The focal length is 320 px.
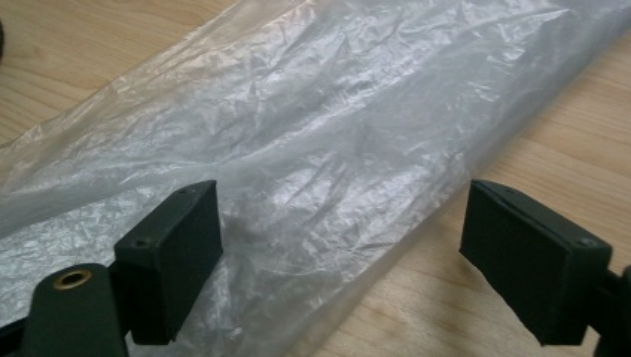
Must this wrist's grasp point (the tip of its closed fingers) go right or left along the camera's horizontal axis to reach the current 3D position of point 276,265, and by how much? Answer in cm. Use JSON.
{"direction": "left", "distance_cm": 1.9}

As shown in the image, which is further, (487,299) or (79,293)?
(487,299)

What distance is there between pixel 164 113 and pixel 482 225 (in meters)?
0.126

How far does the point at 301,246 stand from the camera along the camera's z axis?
0.303 feet

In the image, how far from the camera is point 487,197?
0.080 metres

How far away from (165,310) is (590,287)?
0.266 ft

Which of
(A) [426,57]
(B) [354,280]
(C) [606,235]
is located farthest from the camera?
(A) [426,57]

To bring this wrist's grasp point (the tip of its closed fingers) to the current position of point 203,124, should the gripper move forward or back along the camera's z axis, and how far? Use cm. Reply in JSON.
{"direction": "forward", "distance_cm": 2.0}

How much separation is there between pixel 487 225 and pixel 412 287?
0.035 m

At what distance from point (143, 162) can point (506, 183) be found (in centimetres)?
13.7

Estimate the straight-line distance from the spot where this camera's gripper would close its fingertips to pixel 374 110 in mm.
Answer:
36

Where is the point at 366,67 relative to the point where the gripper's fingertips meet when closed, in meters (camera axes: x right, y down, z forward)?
(0.013, -0.053, 0.024)

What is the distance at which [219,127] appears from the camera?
0.132 m

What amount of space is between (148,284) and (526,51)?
16.0cm

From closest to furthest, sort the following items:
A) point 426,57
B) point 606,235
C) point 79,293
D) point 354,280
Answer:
1. point 79,293
2. point 354,280
3. point 606,235
4. point 426,57

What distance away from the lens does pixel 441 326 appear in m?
0.098

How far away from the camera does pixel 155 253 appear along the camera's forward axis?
0.060m

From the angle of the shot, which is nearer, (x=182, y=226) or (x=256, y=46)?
(x=182, y=226)

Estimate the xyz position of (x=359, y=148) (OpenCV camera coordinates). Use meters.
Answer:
(0.015, -0.010, 0.110)

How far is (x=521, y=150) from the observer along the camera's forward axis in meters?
0.127

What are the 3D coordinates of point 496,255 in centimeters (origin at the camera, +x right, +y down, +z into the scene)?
(4.4, 1.9, 7.7)

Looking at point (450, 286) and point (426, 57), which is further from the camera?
point (426, 57)

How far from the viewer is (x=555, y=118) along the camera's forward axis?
0.441ft

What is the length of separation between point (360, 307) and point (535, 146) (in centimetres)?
9.6

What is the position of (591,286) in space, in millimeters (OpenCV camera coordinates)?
(52, 20, 60)

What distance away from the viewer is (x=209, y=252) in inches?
3.30

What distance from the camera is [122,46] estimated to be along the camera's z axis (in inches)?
6.48
